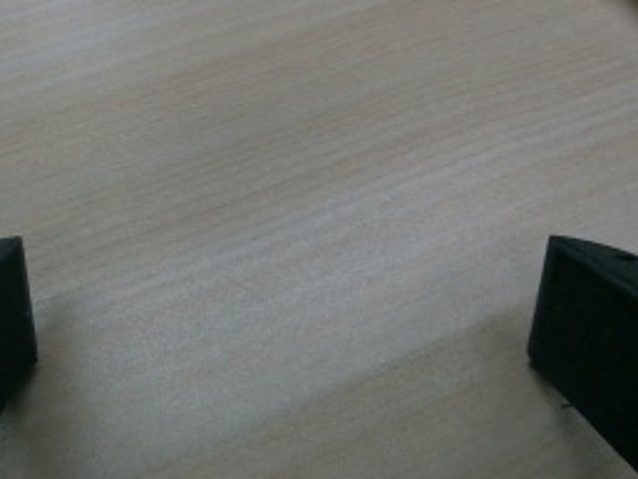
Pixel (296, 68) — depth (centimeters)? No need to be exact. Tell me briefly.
Looking through the camera, pixel (296, 68) is about 13 centimeters away.

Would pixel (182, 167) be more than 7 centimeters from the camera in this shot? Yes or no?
Yes

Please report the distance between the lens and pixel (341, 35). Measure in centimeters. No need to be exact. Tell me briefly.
The distance between the lens and pixel (341, 35) is 14 centimeters.

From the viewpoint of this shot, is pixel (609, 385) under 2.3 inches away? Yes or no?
No

